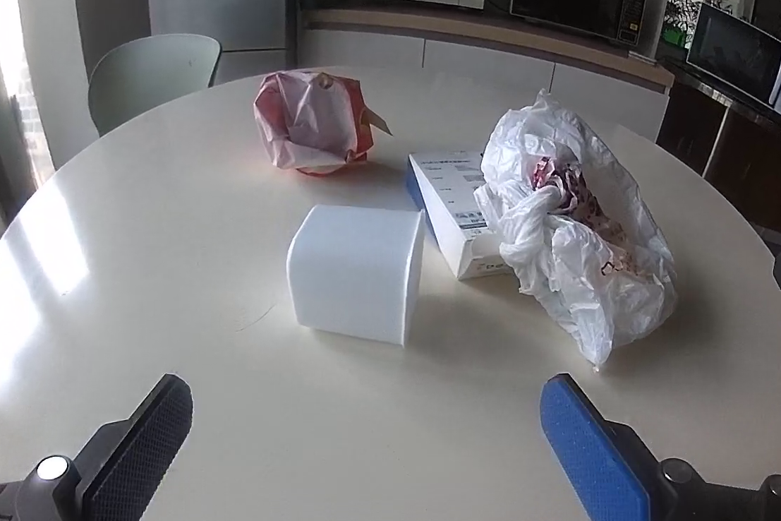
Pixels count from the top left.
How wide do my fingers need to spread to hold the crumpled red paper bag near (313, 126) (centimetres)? Looks like 8.8 centimetres.
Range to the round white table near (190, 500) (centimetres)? I'd say 15.2 centimetres.
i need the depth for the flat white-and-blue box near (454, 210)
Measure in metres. Maybe 0.270 metres.
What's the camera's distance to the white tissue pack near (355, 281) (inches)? Somewhere near 7.9 inches.
